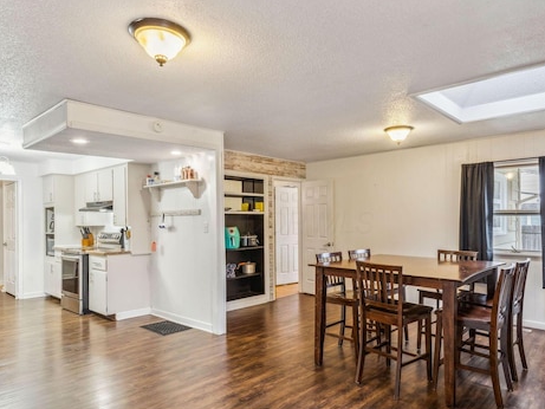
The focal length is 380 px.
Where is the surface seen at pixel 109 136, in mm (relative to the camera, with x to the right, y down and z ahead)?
(-1595, -662, 3874)

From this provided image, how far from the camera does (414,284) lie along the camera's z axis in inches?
114

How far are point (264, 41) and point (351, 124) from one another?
213cm

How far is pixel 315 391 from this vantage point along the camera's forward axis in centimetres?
288

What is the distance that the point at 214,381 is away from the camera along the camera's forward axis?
315cm

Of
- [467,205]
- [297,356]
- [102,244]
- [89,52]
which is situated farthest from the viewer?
[102,244]

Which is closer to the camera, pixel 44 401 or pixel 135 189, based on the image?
pixel 44 401

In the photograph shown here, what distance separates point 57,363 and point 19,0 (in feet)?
10.3

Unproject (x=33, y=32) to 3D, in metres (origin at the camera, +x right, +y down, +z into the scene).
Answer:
(-1.36, -0.98, 2.31)

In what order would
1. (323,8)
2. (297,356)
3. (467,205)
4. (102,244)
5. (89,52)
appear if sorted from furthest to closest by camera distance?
1. (102,244)
2. (467,205)
3. (297,356)
4. (89,52)
5. (323,8)

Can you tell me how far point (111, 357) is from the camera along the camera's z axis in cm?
378

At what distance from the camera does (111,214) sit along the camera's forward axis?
6.44 m

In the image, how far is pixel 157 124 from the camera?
162 inches

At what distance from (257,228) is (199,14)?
444cm

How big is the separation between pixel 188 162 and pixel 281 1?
328cm

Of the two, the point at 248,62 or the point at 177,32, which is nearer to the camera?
the point at 177,32

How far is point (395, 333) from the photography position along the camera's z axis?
13.9ft

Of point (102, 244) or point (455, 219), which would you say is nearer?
point (455, 219)

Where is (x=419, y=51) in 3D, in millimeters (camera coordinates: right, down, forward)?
(961, -996, 2449)

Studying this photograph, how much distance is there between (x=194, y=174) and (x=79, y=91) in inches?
67.3

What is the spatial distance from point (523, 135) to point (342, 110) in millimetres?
2509

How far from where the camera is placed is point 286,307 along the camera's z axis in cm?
575

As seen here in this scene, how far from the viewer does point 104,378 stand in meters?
3.27
